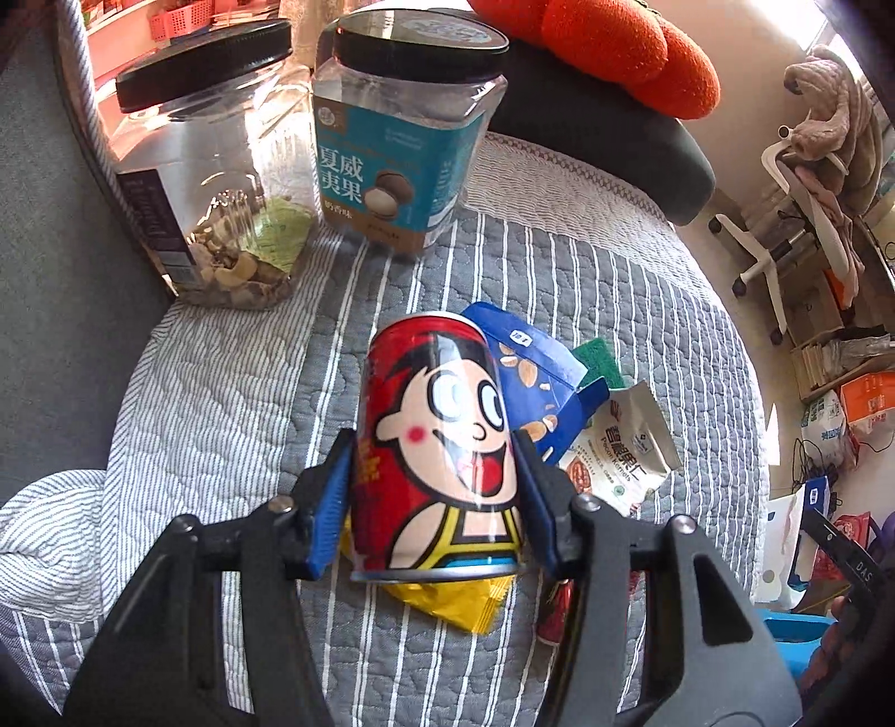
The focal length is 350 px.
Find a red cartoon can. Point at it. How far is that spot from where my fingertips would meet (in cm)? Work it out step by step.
Where the fingertips would meet: at (431, 441), depth ~ 13.1 cm
Red cartoon can: at (433, 493), depth ~ 8.2 cm
Ahead = object depth - fingertip depth = 8.2 - 13.1 = -4.9 cm
Right of the fingertips ~ 0.1 cm
Down from the fingertips ~ 0.1 cm
Total distance = sqrt(ahead**2 + right**2 + down**2) = sqrt((-4.9)**2 + 0.1**2 + 0.1**2) = 4.9 cm
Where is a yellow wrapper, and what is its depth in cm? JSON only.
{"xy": [470, 604], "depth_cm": 14.9}
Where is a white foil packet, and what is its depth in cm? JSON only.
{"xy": [622, 455], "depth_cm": 18.4}
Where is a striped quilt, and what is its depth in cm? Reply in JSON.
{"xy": [238, 400], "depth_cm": 18.0}
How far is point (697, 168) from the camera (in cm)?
31.1
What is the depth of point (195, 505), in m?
0.15
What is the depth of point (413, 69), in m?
0.12
